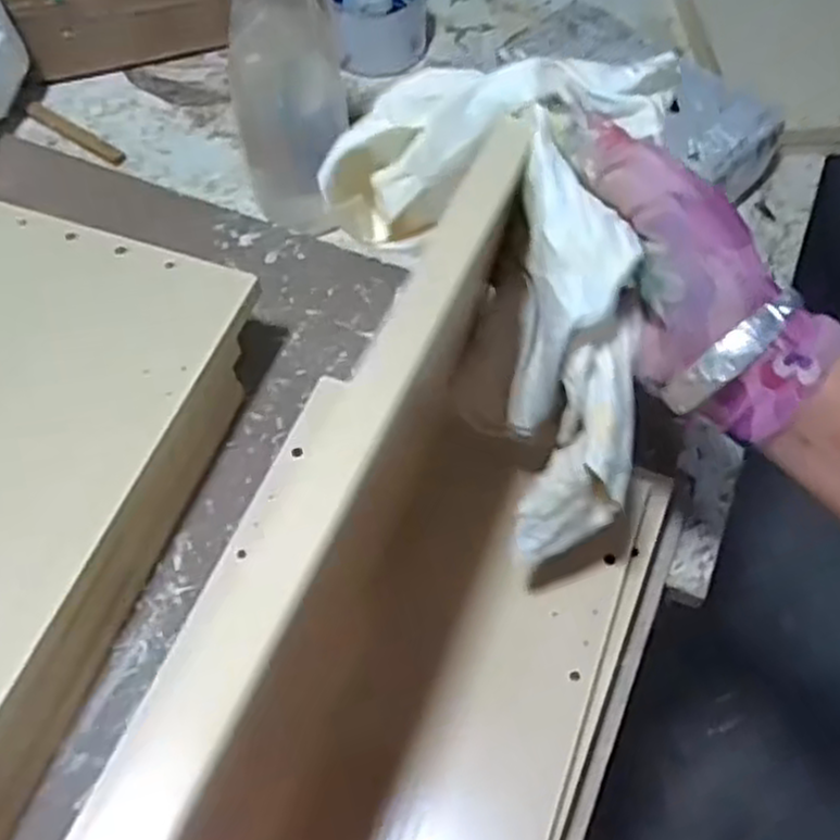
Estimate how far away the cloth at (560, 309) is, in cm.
34.3
